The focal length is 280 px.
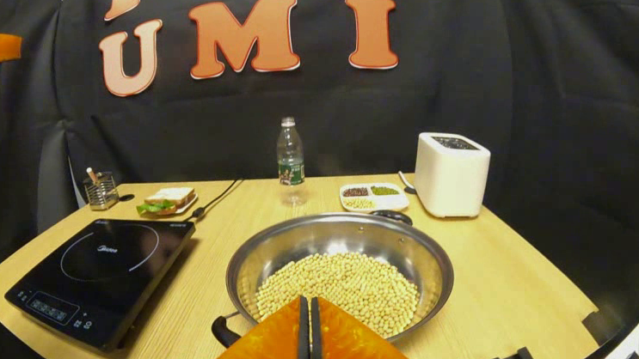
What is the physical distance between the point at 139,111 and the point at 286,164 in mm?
618

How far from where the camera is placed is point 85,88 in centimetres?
69.3

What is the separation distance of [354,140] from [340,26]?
41.2cm

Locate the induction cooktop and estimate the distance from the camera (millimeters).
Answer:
(102, 277), 276 millimeters

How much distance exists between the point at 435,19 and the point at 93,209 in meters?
1.229

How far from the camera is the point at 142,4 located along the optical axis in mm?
623

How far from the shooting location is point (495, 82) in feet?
2.505

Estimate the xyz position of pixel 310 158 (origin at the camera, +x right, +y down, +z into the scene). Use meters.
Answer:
(-0.026, -0.075, 0.862)

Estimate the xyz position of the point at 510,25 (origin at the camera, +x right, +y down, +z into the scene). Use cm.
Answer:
(71.0, -63.8, 66.5)

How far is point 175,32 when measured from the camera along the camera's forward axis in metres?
0.689

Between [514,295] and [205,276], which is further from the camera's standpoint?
[205,276]

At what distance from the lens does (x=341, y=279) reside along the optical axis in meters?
0.364

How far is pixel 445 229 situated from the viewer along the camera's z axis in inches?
18.79

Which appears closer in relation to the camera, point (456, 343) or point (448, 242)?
point (456, 343)

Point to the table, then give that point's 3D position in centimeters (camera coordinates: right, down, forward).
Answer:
(511, 270), at (30.8, 16.2, 33.9)

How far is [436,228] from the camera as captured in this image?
48.4 cm

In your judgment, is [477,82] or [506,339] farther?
[477,82]

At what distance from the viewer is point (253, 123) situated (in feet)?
2.672

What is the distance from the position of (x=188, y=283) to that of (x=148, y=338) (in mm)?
129

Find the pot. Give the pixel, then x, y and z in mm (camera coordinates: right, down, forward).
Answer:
(416, 252), at (135, 113, 354)
